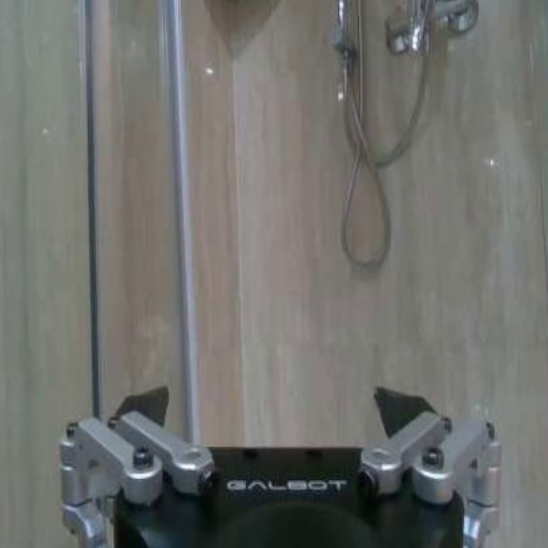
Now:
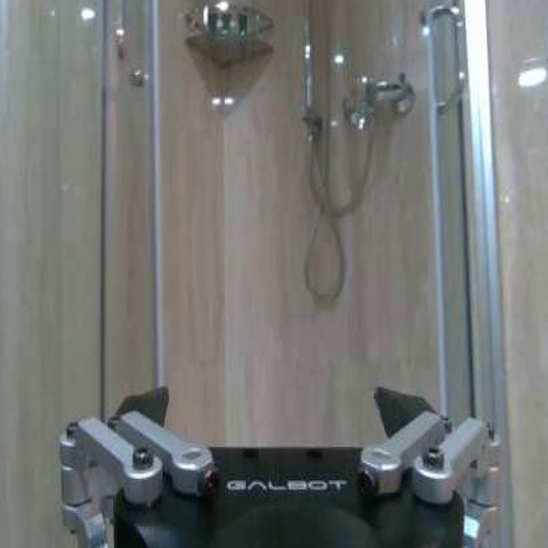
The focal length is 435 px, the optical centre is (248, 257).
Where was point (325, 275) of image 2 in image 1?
[365, 239]
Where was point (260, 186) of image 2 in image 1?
[279, 137]
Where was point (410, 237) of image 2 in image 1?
[476, 184]
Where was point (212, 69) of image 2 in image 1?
[219, 0]
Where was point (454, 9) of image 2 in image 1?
out of view
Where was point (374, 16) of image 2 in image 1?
out of view
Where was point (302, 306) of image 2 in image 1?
[337, 278]
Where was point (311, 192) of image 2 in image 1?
[345, 138]
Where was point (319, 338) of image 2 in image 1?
[360, 316]
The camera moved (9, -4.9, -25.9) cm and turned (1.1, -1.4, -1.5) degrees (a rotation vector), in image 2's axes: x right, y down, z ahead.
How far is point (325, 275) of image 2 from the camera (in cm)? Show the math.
In image 1: (365, 239)
Lens distortion: small
With the camera's turn undone = (365, 239) rotated by (-1.1, 1.4, 1.5) degrees = (377, 250)
Shift in x = 377 − 325 = 52 px
Pixels from centre = 377 − 248 = 129 px
Depth = (focal length × move right − pixels from centre × move ahead) / shift = (435 × 9 − 129 × (-25.9)) / 52 = (3915 − (-3341.1)) / 52 = 7256.1 / 52 = 139.5 cm
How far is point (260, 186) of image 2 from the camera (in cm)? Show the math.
In image 1: (279, 137)
Lens distortion: small, but non-square pixels can throw off triangulation
Depth ≈ 153.5 cm
